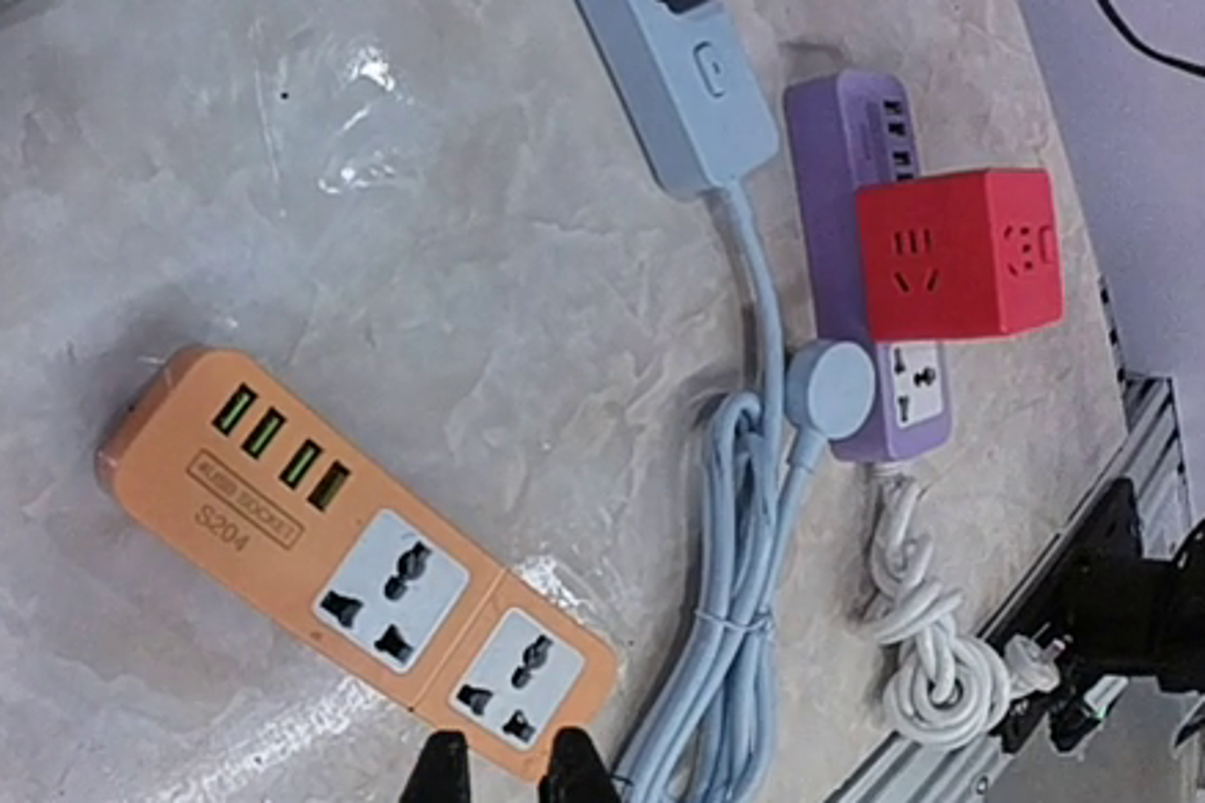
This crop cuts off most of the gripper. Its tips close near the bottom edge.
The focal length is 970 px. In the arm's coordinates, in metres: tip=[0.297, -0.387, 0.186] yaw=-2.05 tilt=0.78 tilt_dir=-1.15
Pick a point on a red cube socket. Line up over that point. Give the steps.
Red cube socket: at (961, 248)
Where the gripper would land: (160, 555)
Offset right in the picture ≈ 0.248 m
Offset up in the picture ≈ 0.087 m
Picture right, in the arm's axes = (cos(yaw), sin(yaw)) = (cos(-2.05), sin(-2.05)) = (-0.461, -0.887)
Picture up, in the arm's axes = (-sin(yaw), cos(yaw)) = (0.887, -0.461)
Move = offset right × picture right + offset up × picture up = 0.248 × (-0.461, -0.887) + 0.087 × (0.887, -0.461) = (-0.037, -0.260) m
Goal = tip + move = (0.297, -0.387) + (-0.037, -0.260) = (0.260, -0.647) m
Length of the move = √((-0.037)² + (-0.260)²) = 0.263 m
Lined up before the move (within 0.02 m)? 0.263 ≥ 0.02, so no
